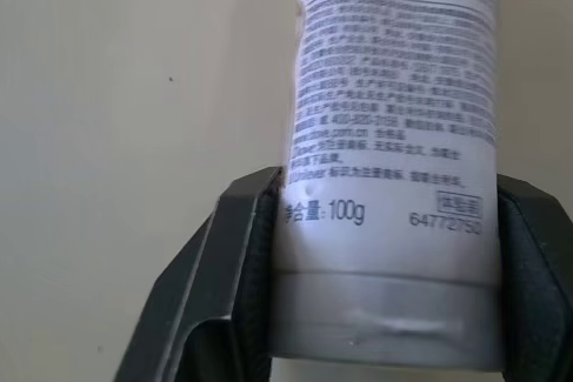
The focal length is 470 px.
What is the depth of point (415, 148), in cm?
7.5
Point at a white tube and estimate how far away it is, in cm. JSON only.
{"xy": [393, 92], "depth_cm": 7.9}
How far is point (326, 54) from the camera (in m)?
0.08
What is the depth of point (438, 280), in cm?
6.9
